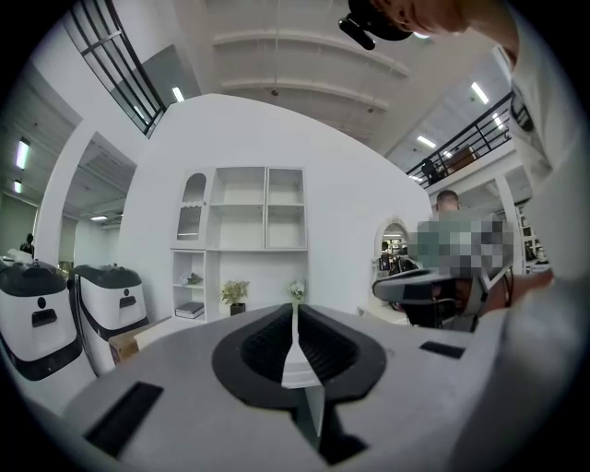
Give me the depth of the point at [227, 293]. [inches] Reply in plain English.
The range from the camera to the point at [227, 293] is 37.1 in.
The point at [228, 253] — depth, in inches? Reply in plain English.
The camera sees the point at [228, 253] at a depth of 42.9 in.
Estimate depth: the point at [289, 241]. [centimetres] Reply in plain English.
The point at [289, 241] lies at roughly 116.3 cm from the camera.
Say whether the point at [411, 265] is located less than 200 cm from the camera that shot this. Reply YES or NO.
YES.
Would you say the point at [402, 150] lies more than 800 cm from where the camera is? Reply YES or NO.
NO.
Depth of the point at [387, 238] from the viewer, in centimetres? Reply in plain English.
From the viewpoint of this photo, the point at [387, 238] is 130.5 cm away.
